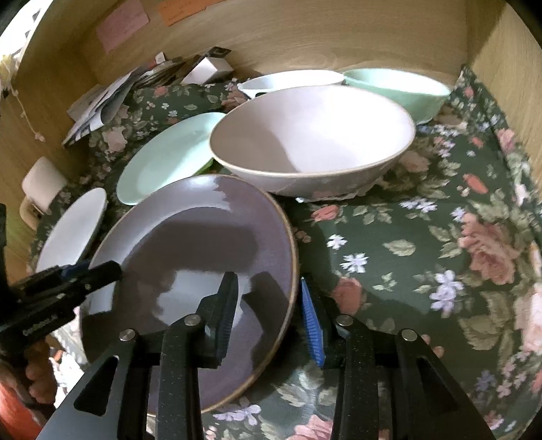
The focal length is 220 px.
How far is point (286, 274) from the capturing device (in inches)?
4.53

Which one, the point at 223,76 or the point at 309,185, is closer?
the point at 309,185

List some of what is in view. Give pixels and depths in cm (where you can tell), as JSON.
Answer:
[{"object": "mint bowl", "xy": [396, 87]}, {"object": "purple plate", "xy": [187, 239], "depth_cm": 17.3}, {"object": "pink bowl", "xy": [307, 133], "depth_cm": 20.4}]

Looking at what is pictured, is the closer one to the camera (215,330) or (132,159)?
(215,330)

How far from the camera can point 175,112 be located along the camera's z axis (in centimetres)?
28.8

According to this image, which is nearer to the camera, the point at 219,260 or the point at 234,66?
the point at 219,260

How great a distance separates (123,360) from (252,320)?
0.07 meters

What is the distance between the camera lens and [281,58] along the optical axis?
0.974 feet

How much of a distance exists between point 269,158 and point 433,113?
202 mm

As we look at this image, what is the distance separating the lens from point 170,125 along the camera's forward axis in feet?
1.03

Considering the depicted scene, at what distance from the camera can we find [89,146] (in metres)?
0.30

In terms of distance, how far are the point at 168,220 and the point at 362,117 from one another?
0.21 metres

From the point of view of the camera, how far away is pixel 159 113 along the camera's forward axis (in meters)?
0.28

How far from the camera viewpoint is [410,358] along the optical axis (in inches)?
2.00

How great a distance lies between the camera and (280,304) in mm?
105

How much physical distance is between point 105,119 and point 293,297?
337 millimetres

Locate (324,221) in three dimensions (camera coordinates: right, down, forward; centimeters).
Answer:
(3.7, 0.1, 14.8)

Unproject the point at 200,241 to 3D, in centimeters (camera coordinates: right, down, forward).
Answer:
(-5.7, 1.7, 16.8)
